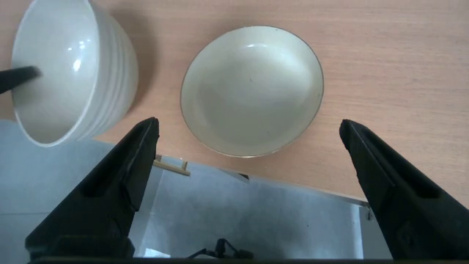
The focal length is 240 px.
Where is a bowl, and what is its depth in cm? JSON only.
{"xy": [253, 89], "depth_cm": 28.7}
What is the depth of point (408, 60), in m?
0.260
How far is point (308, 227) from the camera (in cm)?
91.2
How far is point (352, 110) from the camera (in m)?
0.253
